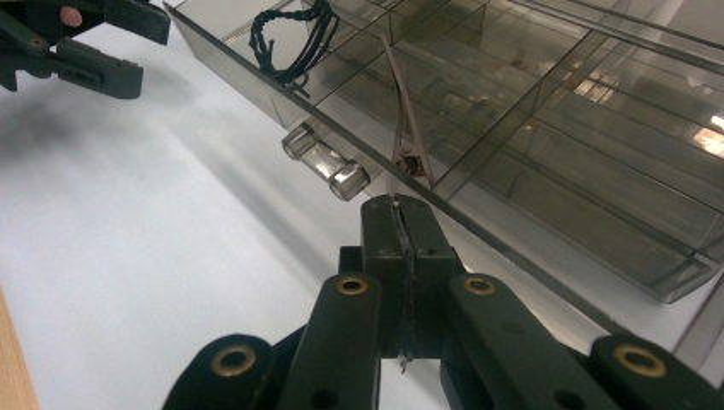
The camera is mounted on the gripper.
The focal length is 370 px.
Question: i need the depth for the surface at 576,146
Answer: 20.4 centimetres

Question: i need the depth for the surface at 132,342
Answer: 18.5 centimetres

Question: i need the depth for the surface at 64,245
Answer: 22.2 centimetres

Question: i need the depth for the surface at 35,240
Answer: 22.6 centimetres

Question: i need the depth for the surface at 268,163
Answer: 23.7 centimetres

